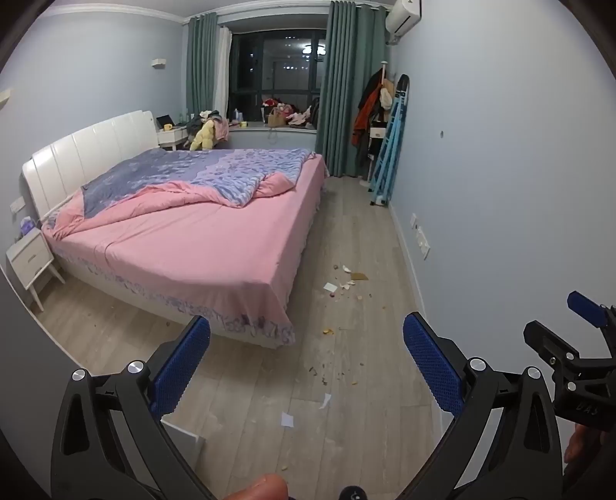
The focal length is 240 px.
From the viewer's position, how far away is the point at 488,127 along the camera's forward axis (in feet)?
2.173

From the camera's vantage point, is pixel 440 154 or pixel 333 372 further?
pixel 440 154

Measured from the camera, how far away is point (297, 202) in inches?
53.66

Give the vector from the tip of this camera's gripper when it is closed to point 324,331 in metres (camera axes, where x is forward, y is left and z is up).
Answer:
(1.035, -0.093, -0.378)

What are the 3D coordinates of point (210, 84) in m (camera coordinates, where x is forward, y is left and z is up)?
(2.521, 1.355, 2.339)

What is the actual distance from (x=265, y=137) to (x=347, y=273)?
2.371 m

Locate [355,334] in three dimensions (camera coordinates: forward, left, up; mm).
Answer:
(1156, -252, -431)

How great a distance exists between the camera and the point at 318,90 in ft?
10.090

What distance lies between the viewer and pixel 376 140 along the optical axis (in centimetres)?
246.9

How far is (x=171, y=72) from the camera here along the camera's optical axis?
7.224 ft

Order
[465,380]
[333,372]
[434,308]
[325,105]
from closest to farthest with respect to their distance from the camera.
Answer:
[465,380] < [333,372] < [434,308] < [325,105]

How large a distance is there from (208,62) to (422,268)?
3574 mm

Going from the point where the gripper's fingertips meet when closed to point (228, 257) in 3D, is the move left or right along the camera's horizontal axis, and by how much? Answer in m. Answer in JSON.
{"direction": "left", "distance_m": 0.320}

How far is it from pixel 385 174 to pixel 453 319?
5.732 ft

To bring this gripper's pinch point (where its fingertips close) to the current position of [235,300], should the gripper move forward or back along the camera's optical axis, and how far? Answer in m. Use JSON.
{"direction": "forward", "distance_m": 0.750}

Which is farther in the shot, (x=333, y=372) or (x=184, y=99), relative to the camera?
(x=184, y=99)

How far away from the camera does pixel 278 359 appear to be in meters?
1.021

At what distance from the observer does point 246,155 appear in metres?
2.045

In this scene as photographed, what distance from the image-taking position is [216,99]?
8.842ft

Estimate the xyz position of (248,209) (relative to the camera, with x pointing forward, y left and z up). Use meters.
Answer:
(1.278, 0.320, 0.231)

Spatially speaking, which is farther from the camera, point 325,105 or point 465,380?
point 325,105

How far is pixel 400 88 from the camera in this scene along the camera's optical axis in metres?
1.829

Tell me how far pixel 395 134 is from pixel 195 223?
6.340 feet

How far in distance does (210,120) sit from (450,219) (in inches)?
106.28

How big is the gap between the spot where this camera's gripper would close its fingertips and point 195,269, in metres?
0.863

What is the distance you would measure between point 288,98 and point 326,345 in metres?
3.594

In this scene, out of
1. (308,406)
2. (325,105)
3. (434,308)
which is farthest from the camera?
(325,105)
